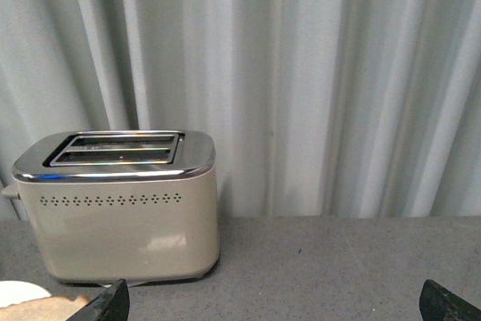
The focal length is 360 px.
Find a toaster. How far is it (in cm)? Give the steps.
Position in the image: (118, 209)
Edges: (25, 210), (216, 204)
Size in the image = sqrt((216 - 25)^2 + (210 - 204)^2) = 191 px
Physical size: about 23.8 cm
Depth = focal length * physical size / size in the image = 360 * 23.8 / 191 = 44.9 cm
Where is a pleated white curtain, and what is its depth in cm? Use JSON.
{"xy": [336, 98], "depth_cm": 56.7}
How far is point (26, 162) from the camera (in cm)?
43.4
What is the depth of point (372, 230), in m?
0.638
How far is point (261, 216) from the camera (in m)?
0.732
